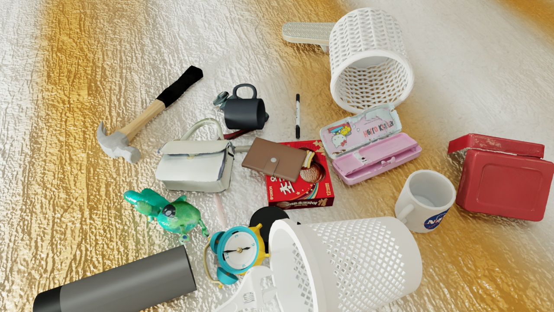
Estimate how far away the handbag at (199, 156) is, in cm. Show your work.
Edge pixels: (158, 151), (234, 150)
Real size: about 16.2 cm
Apparent size = sqrt((234 - 158)^2 + (151 - 150)^2) = 76 px
Focal length: about 400 px
Depth = focal length * real size / apparent size = 400 * 16.2 / 76 = 85.3 cm
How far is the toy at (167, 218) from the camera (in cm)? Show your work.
Edge pixels: (141, 191), (208, 236)
Real size: about 15.5 cm
Apparent size = sqrt((208 - 141)^2 + (236 - 191)^2) = 81 px
Depth = focal length * real size / apparent size = 400 * 15.5 / 81 = 76.5 cm
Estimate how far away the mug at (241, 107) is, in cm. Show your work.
Edge pixels: (245, 83), (245, 129)
Real size: about 10.6 cm
Apparent size = 129 - 83 = 46 px
Depth = focal length * real size / apparent size = 400 * 10.6 / 46 = 92.2 cm
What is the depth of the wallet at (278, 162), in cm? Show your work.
Edge pixels: (247, 151), (302, 167)
Real size: about 12.0 cm
Apparent size = sqrt((302 - 247)^2 + (167 - 151)^2) = 57 px
Depth = focal length * real size / apparent size = 400 * 12.0 / 57 = 84.2 cm
